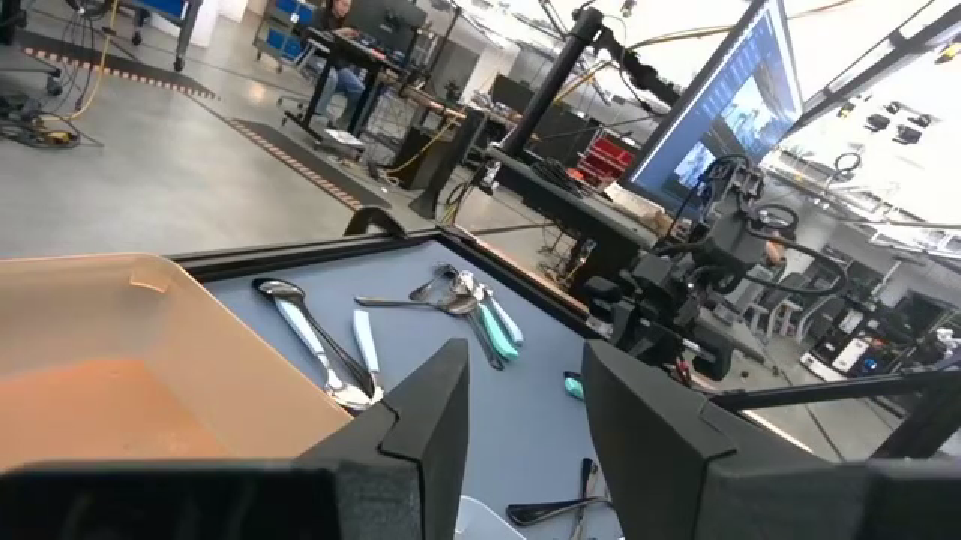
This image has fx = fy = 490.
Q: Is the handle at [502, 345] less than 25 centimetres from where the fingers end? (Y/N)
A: N
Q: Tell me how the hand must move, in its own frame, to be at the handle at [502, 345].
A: right by 0.8 centimetres / down by 20.8 centimetres / forward by 39.5 centimetres
